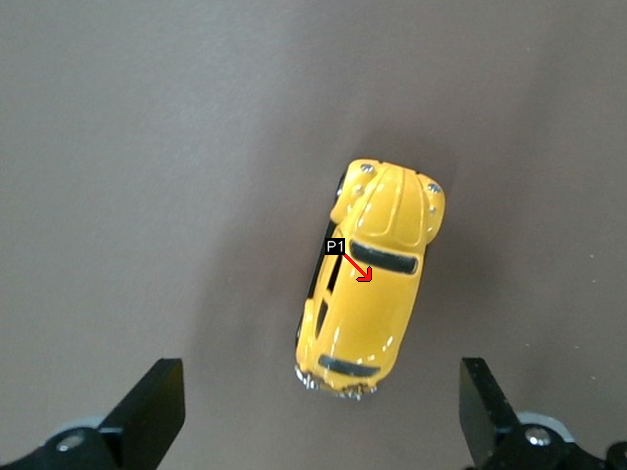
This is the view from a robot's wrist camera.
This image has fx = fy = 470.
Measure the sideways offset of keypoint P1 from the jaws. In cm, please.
right 2 centimetres
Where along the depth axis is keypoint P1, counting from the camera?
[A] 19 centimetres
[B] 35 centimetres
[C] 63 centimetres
A
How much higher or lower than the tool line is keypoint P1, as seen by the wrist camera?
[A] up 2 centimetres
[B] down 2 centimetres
A
